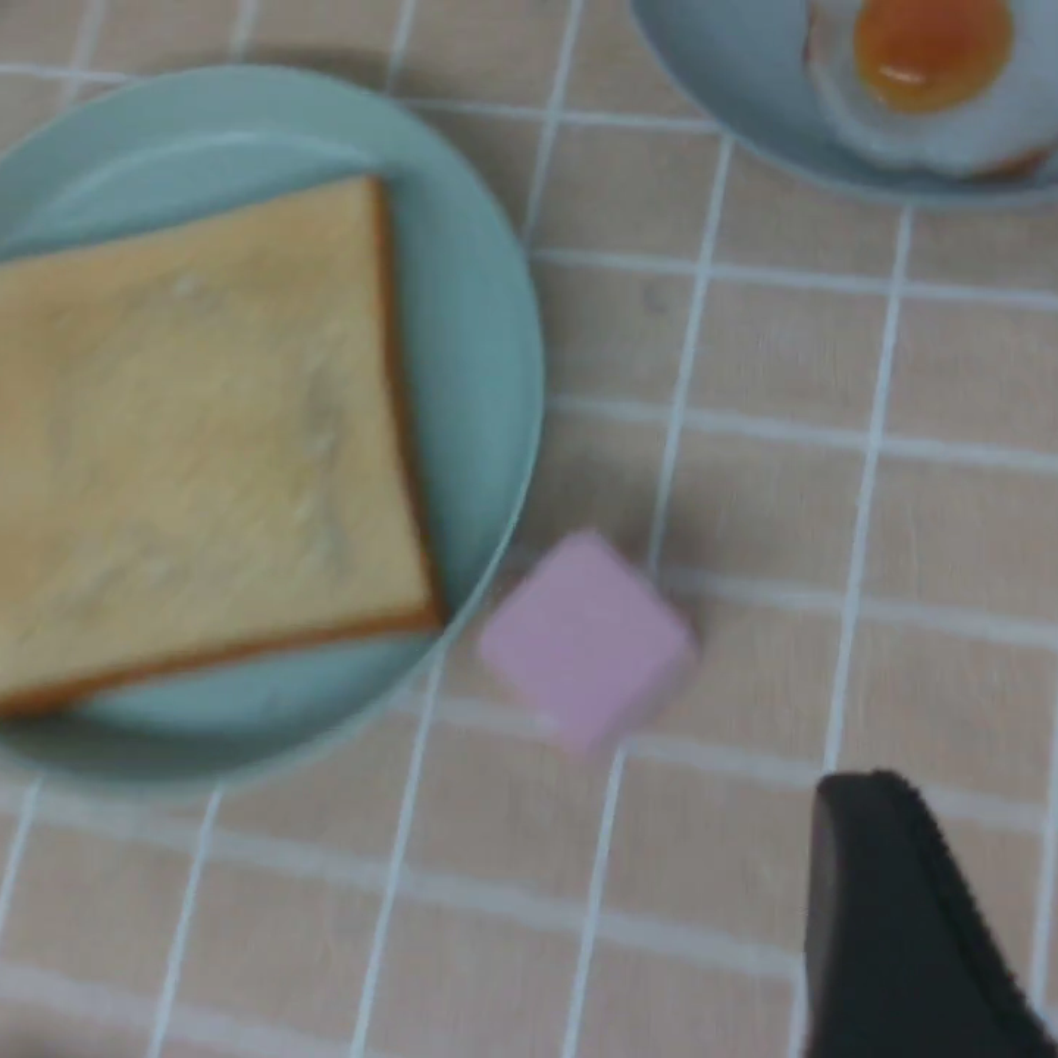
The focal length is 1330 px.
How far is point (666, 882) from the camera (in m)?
0.304
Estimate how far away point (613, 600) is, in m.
0.288
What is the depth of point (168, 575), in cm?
32.2
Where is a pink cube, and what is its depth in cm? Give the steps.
Location: (591, 648)
Edges: (523, 582), (650, 709)
Size in the image = sqrt((650 - 523)**2 + (709 - 582)**2) = 180 px
Real size ~ 3.9 cm
Distance = focal length * real size / size in the image = 1330 * 3.9 / 180 = 28.8 cm
